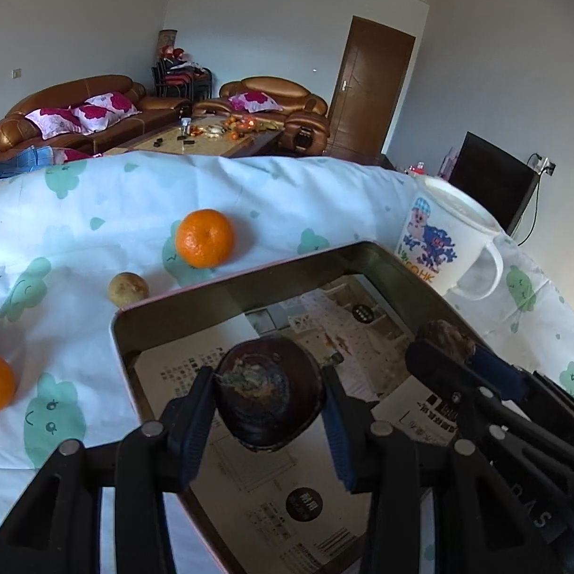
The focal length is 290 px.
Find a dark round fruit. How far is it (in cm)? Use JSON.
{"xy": [268, 394], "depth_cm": 9.7}
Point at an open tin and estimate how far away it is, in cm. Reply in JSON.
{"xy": [125, 338], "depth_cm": 14.2}
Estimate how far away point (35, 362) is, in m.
0.141
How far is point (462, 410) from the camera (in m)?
0.091
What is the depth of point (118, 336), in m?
0.131
